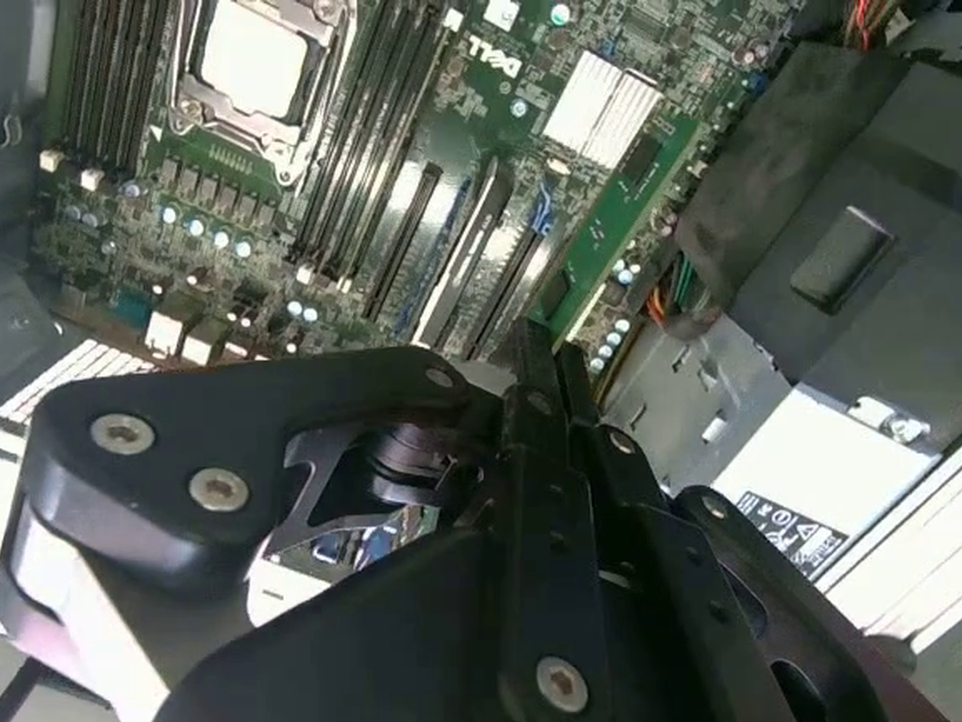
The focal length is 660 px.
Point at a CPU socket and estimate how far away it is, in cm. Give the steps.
Location: (260, 62)
Opposite edges: (174, 70), (334, 95)
Size in the image = √((334 - 174)² + (95 - 70)²) = 162 px
True size ≈ 7.7 cm
Distance from the camera = focal length × true size / size in the image = 660 × 7.7 / 162 = 31.4 cm
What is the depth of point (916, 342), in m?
0.214
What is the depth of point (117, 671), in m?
0.070
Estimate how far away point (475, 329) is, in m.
0.376
